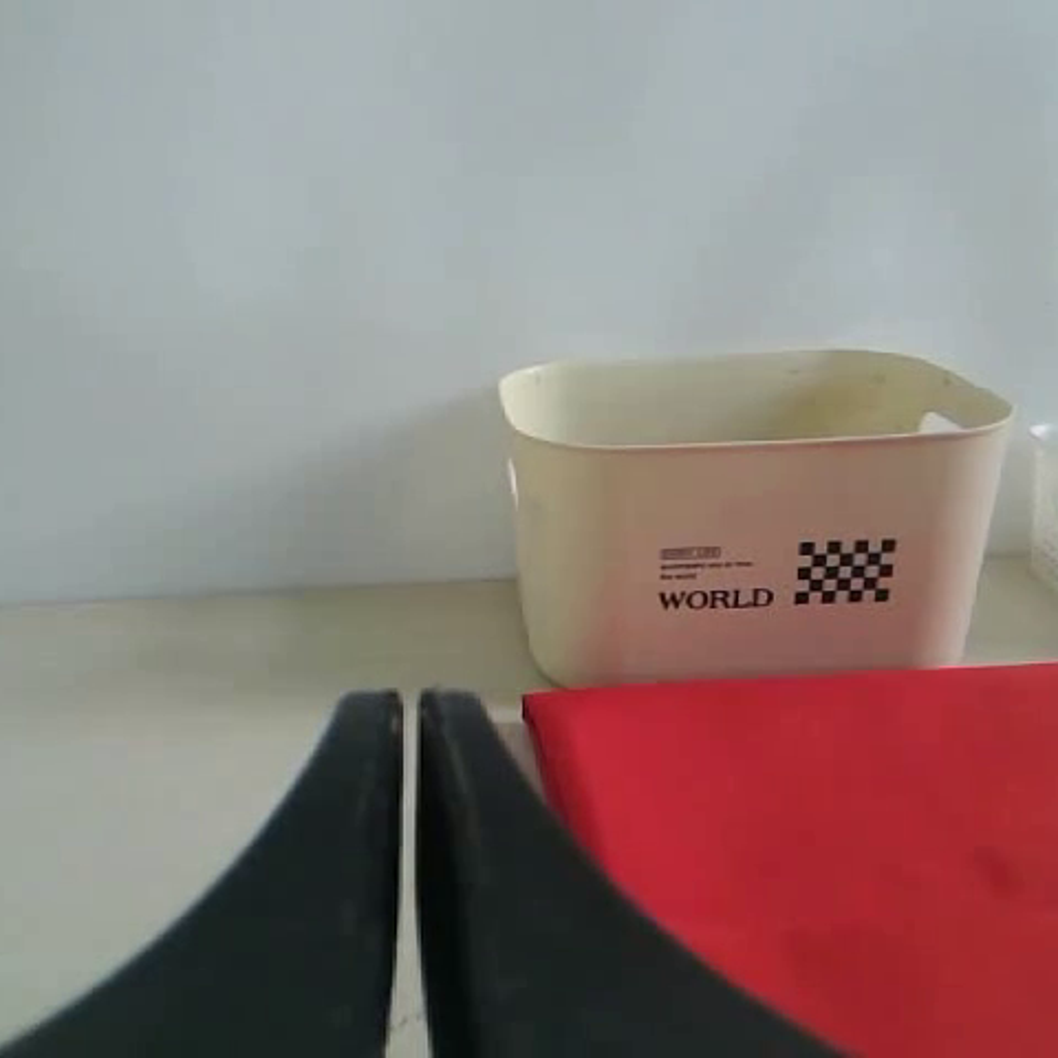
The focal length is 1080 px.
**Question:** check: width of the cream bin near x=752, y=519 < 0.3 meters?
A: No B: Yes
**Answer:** B

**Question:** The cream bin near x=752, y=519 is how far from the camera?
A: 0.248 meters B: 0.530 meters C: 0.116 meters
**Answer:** B

